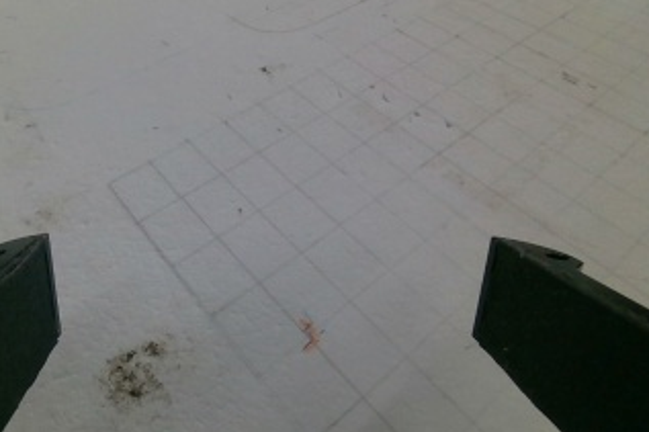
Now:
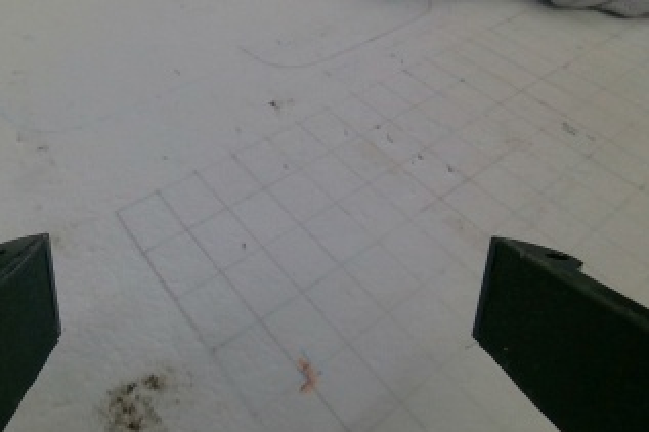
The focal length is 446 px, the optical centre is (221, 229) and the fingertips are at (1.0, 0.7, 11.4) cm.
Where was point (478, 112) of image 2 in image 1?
[475, 67]
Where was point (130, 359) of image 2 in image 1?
[128, 327]
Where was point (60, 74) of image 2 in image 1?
[45, 52]
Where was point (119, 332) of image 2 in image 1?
[117, 302]
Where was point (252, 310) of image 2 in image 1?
[251, 273]
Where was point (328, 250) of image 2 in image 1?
[326, 211]
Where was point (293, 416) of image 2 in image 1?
[297, 375]
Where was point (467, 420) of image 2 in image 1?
[475, 371]
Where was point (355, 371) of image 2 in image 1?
[358, 328]
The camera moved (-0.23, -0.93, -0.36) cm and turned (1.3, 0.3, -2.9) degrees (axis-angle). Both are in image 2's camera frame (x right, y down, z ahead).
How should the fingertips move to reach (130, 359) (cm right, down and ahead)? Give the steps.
Same point in image 1: (128, 327)
Lens distortion: small
Corrected for the turn = (128, 327) rotated by (-1.3, -0.3, 2.9) degrees = (120, 333)
Shift in y = 333 - 359 = -26 px
Pixels from centre = 333 - 229 = 104 px
Depth = (focal length × move down - pixels from centre × move ahead) / shift = (446 × (-0.93) - 104 × (-0.36)) / (-26) = (-414.78 - (-37.44)) / (-26) = -377.34 / (-26) = 14.5 cm
Right of the camera = (x - centre x) × depth / focal length = (130 - 221) × 14.5 / 446 = -3.0 cm
Down from the camera = (y - centre y) × depth / focal length = (359 - 229) × 14.5 / 446 = 4.2 cm
Offset = (right, down, depth) - fingertips = (-3.0, 4.2, 14.5) - (1.0, 0.7, 11.4) = (-4.0, 3.5, 3.1) cm
If I closed now, would that point be between the fingertips? no
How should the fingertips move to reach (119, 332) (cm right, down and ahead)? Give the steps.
Same point in image 1: (117, 302)
Lens distortion: small
Corrected for the turn = (117, 302) rotated by (-1.3, -0.3, 2.9) degrees = (110, 307)
Shift in y = 307 - 332 = -25 px
Pixels from centre = 307 - 229 = 78 px
Depth = (focal length × move down - pixels from centre × move ahead) / shift = (446 × (-0.93) - 78 × (-0.36)) / (-25) = (-414.78 - (-28.08)) / (-25) = -386.7 / (-25) = 15.5 cm
Right of the camera = (x - centre x) × depth / focal length = (119 - 221) × 15.5 / 446 = -3.5 cm
Down from the camera = (y - centre y) × depth / focal length = (332 - 229) × 15.5 / 446 = 3.6 cm
Offset = (right, down, depth) - fingertips = (-3.5, 3.6, 15.5) - (1.0, 0.7, 11.4) = (-4.5, 2.9, 4.1) cm
If I closed now, would that point be between the fingertips? no
